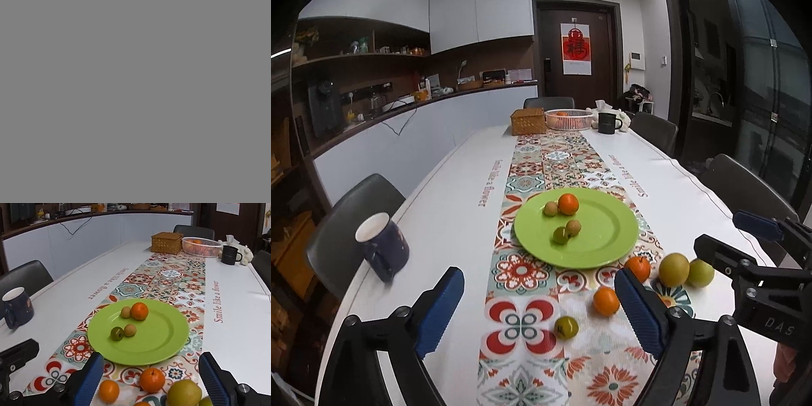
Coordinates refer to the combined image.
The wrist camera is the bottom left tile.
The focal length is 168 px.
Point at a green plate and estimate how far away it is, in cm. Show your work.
Pixel: (175, 328)
Endpoints: (86, 333), (189, 330)
Span in pixels = sqrt((189 - 86)^2 + (333 - 330)^2) = 103 px
True span ≈ 21.8 cm
Depth = focal length * true span / span in pixels = 168 * 21.8 / 103 = 35.6 cm
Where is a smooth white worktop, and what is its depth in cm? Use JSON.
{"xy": [243, 328], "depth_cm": 38.6}
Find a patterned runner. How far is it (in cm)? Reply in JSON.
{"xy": [170, 282], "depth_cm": 59.9}
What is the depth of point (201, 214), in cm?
203.2
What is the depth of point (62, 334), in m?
0.36
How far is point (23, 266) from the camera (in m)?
0.53
